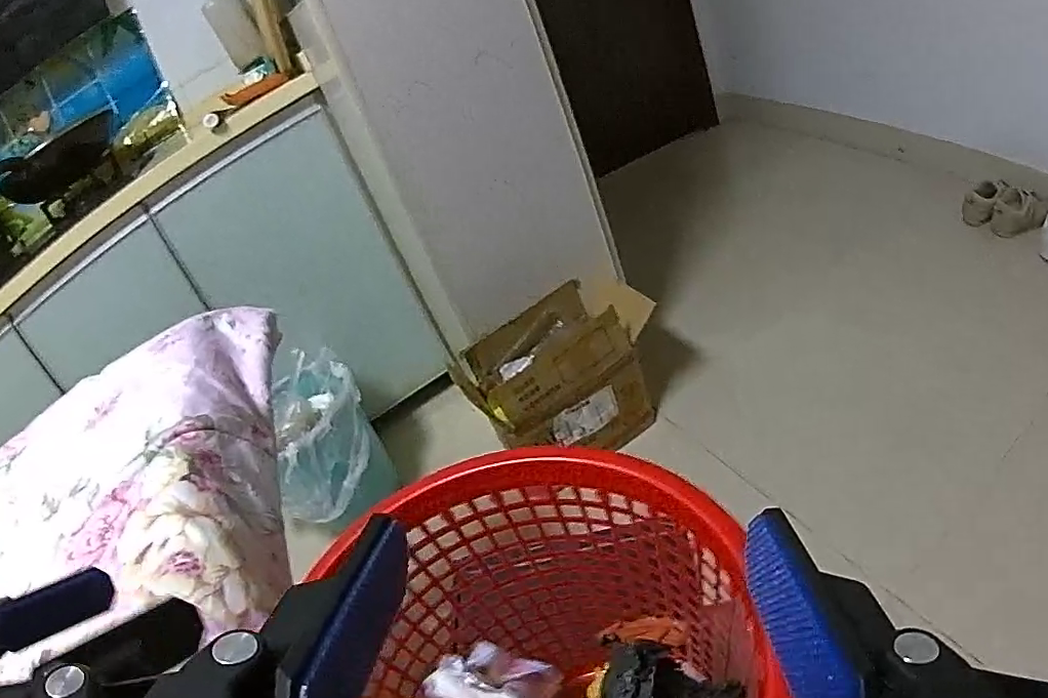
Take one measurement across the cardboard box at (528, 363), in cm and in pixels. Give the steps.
Physical span ≈ 30.9 cm
Edges: (460, 363), (638, 363)
Apparent span = 638 − 460 = 178 px
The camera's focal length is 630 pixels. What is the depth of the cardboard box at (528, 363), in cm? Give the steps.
Distance from the camera = focal length × physical span ÷ apparent span = 630 × 30.9 ÷ 178 = 109.4 cm
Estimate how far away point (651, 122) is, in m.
2.097
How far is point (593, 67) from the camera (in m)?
1.899
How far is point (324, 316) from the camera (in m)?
1.193
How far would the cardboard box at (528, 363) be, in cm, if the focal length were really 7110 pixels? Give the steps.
Distance from the camera = focal length × physical span ÷ apparent span = 7110 × 30.9 ÷ 178 = 1234.3 cm
